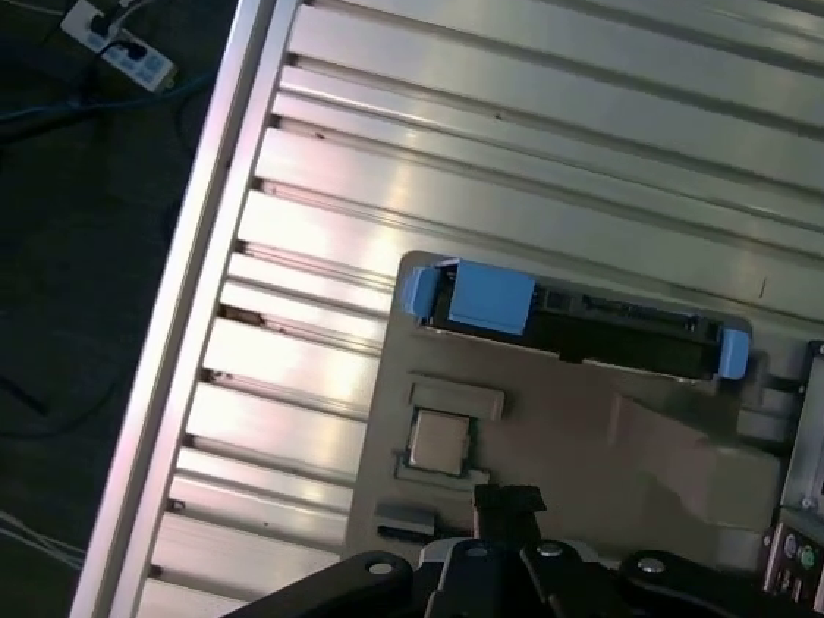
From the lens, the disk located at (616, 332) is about 0.200 m away.
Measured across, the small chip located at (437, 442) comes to 0.033 m.
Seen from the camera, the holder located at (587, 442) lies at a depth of 0.345 m.
